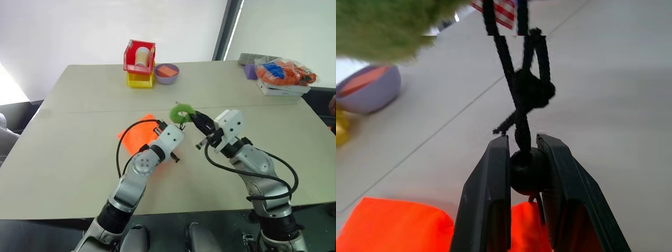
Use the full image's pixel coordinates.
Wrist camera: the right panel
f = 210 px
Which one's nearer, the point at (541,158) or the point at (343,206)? The point at (541,158).
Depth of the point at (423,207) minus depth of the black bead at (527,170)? 8.8cm.
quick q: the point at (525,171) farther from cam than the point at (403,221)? Nope.
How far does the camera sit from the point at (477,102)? 30.4cm.
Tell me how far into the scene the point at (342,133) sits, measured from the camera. 33.4cm.
